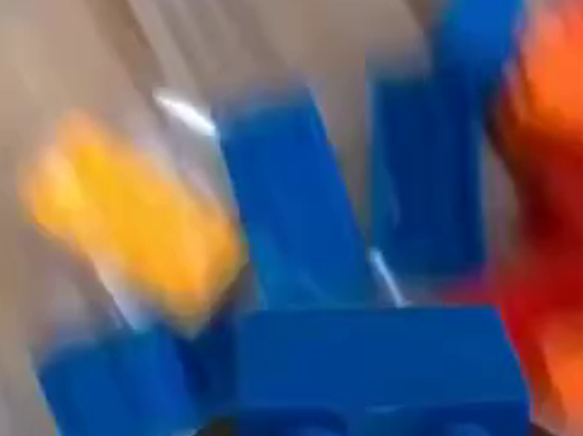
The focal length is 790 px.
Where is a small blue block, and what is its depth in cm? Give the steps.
Pixel: (424, 144)
Edges: (421, 73), (430, 278)
Apparent size = √((430 - 421)² + (278 - 73)²) = 205 px
Physical size ≈ 6.4 cm
Depth = focal length × physical size / apparent size = 790 × 6.4 / 205 = 24.7 cm
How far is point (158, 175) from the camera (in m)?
0.260
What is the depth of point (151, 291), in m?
0.235
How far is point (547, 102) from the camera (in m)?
0.227
